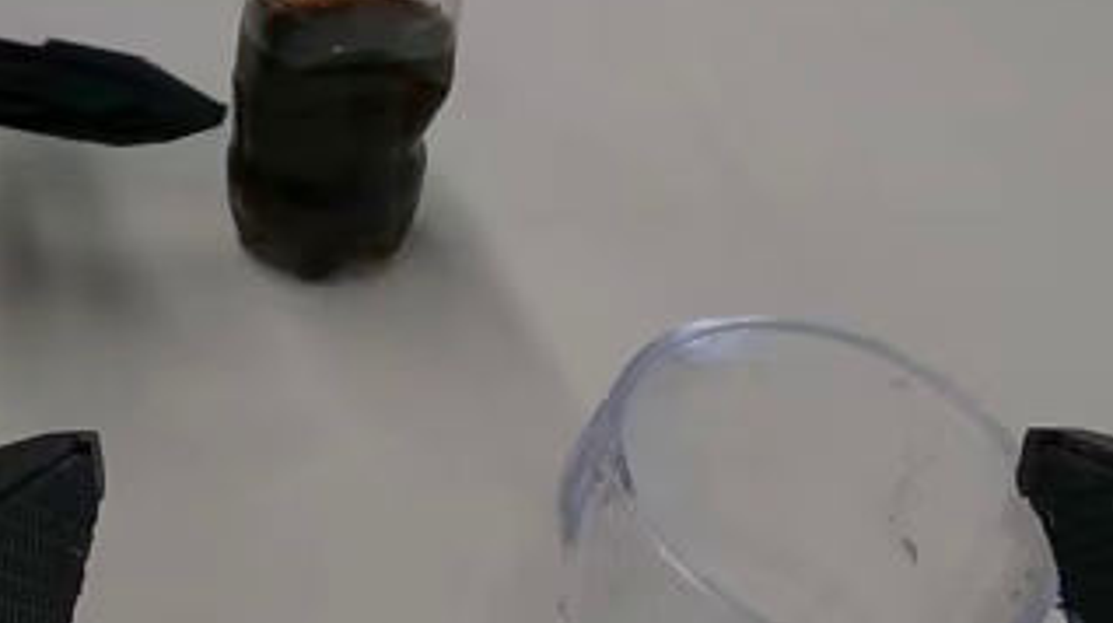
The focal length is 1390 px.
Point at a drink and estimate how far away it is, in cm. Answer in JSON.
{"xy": [344, 71], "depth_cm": 37.8}
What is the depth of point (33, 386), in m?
0.372
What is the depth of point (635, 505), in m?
0.169
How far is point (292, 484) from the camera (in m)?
0.364
